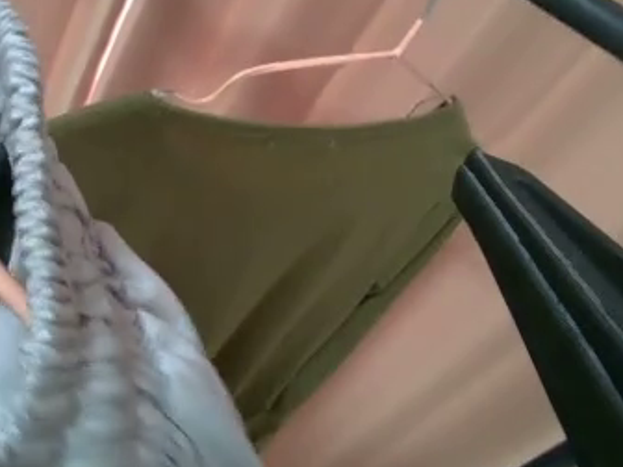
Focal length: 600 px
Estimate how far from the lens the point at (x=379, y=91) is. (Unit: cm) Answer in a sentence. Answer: The camera is separated from the point at (x=379, y=91) by 62.2cm.
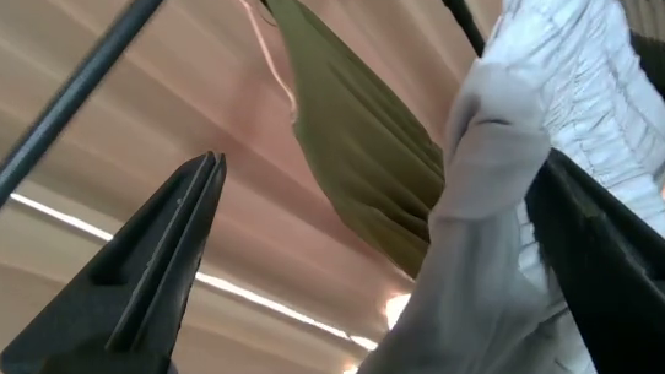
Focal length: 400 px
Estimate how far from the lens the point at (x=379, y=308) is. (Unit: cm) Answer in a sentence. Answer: The camera is separated from the point at (x=379, y=308) by 106.6cm.
